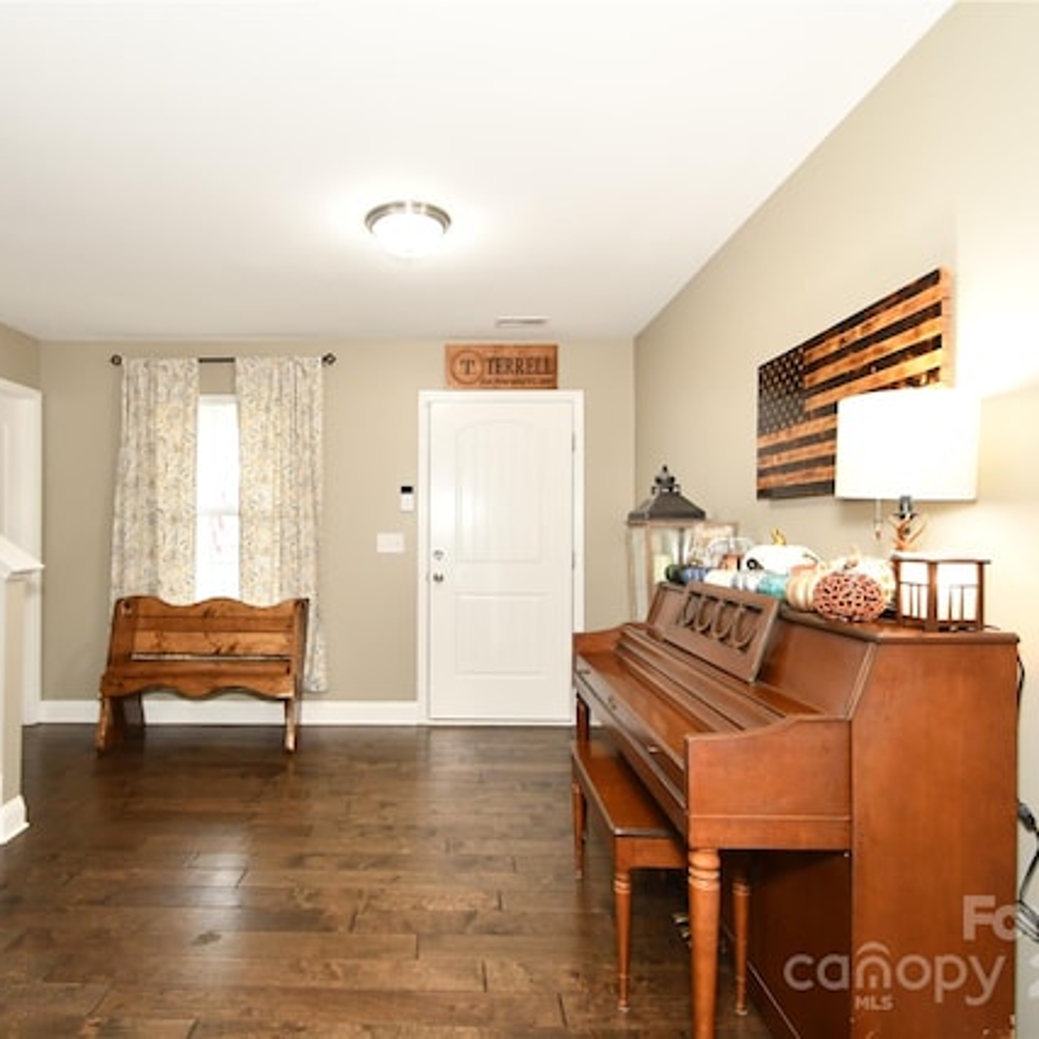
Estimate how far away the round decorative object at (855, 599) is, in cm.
152.5
